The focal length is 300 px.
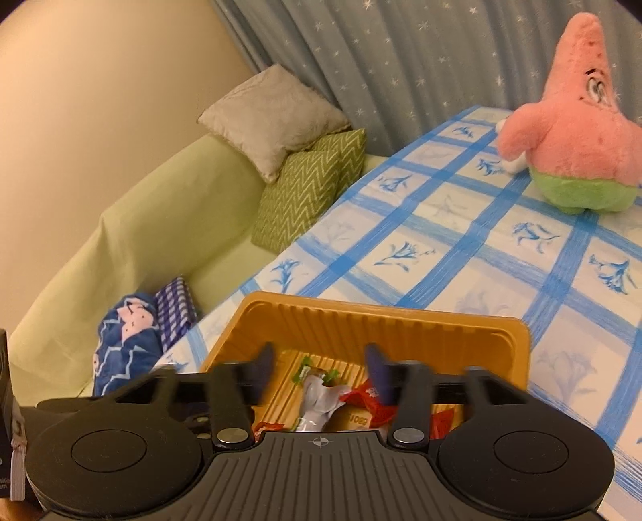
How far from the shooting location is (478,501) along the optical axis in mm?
36

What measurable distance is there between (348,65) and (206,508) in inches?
44.94

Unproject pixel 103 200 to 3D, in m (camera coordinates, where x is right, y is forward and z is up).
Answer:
(-0.984, 1.067, 0.348)

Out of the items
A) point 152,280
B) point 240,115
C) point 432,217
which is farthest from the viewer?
point 152,280

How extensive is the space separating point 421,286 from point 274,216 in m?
0.770

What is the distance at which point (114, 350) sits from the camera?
823 millimetres

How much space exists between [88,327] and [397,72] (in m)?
1.493

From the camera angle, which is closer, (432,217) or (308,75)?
(432,217)

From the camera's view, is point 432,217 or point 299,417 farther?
point 432,217

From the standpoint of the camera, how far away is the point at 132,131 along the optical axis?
1037 mm

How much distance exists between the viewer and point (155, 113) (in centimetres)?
106.4

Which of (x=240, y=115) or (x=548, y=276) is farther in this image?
(x=240, y=115)

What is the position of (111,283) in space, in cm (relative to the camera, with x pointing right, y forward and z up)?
(-85.4, 101.5, -2.5)

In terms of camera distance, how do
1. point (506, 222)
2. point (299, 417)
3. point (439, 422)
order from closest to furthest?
point (439, 422) < point (299, 417) < point (506, 222)

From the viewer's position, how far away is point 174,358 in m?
0.405

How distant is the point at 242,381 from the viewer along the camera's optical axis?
3.24 inches

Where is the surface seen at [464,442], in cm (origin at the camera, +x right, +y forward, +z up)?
(3.1, 5.2, -3.5)

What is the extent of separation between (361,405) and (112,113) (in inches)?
57.81

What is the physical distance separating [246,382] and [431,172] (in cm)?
46.0

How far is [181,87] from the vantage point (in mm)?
1080

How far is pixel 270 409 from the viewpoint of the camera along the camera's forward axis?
287 millimetres

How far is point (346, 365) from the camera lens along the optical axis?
0.942 feet

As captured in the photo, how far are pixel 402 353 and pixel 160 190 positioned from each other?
1114 mm
